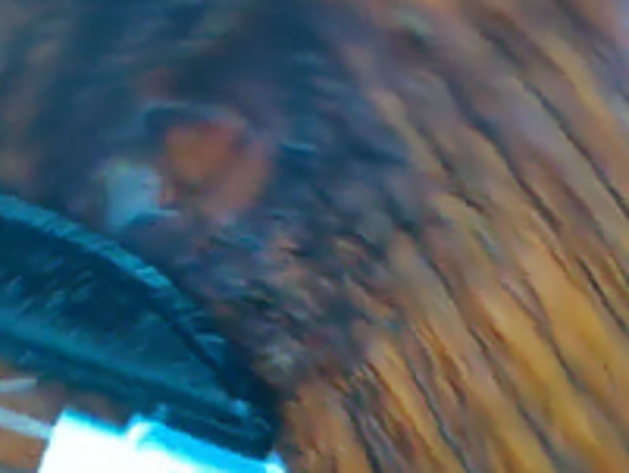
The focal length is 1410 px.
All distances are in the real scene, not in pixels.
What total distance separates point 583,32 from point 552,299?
0.07 m

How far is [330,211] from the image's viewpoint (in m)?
0.39

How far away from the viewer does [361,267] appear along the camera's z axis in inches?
15.21

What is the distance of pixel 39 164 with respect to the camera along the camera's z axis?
1.232 ft

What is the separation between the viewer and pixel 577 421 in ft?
1.29

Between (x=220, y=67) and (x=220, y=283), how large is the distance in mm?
58

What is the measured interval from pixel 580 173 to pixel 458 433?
0.08 meters

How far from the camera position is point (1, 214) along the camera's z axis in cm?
36.3

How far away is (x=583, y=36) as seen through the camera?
388 mm

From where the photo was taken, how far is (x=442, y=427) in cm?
39.1

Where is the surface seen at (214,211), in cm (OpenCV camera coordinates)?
(-2.7, -0.7, 38.1)

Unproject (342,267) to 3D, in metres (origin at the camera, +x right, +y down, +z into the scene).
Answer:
(0.008, 0.009, 0.386)

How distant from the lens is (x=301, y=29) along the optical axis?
38.0 cm

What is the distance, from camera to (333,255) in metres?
0.39

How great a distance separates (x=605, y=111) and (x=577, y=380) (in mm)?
74

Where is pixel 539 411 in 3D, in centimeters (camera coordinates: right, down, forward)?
(6.2, 4.8, 39.3)

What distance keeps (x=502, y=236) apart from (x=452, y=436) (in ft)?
0.19

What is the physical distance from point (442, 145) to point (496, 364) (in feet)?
0.20
